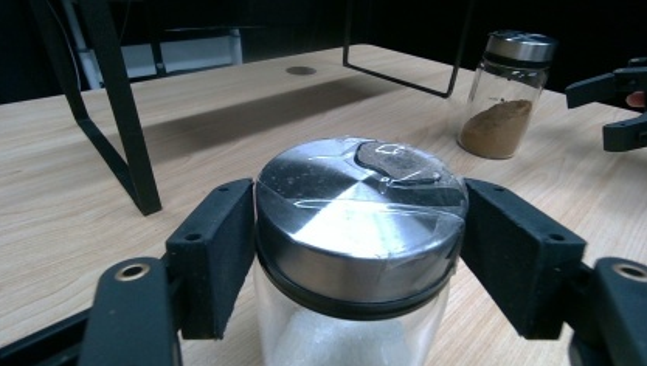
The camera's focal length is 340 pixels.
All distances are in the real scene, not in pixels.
From the point at x=557, y=197, how far is the point at x=168, y=222? No need to be exact.
~24 centimetres.

Give me the depth of the point at x=168, y=222. No need to be exact.
~18 centimetres.

From where this photo was taken, how far away is the point at x=214, y=174? No need to be exact.
~22 centimetres.

Can you measure the point at x=45, y=225 to the point at x=214, y=174? No need to be exact.
~9 centimetres.

I wonder if the point at x=45, y=225 is further away from the camera than the point at x=557, y=197.
No.

Kindly provide the distance between the point at x=197, y=84 and the point at x=520, y=70. No need to be exact.
~29 centimetres.

Nearer to camera: the point at x=491, y=132, or the point at x=197, y=84?
The point at x=491, y=132.

